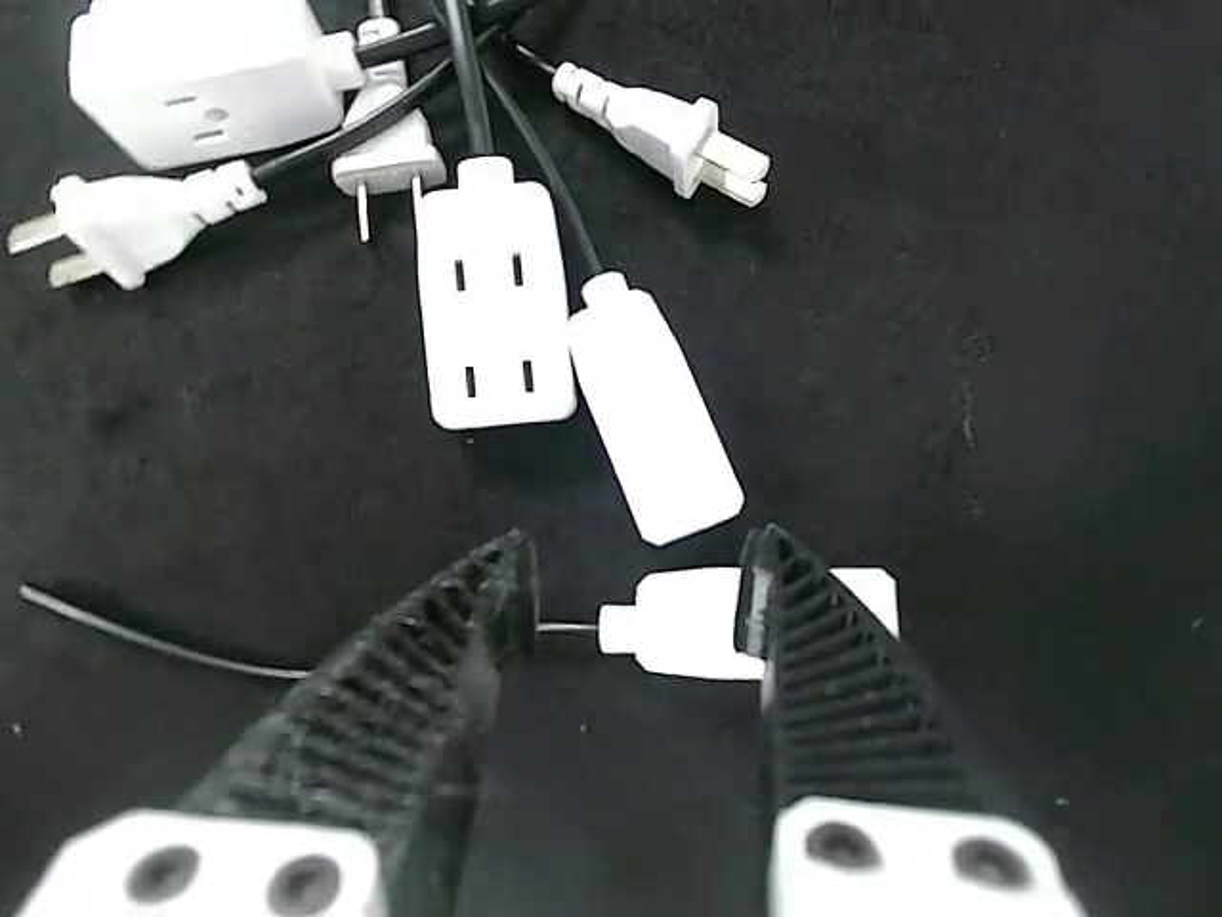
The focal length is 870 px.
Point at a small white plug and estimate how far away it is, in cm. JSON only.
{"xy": [128, 224], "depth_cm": 18.2}
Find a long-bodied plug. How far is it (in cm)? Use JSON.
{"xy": [384, 167], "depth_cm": 19.0}
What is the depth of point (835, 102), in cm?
19.9
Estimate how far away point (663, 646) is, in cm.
16.5
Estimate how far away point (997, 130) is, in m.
0.197
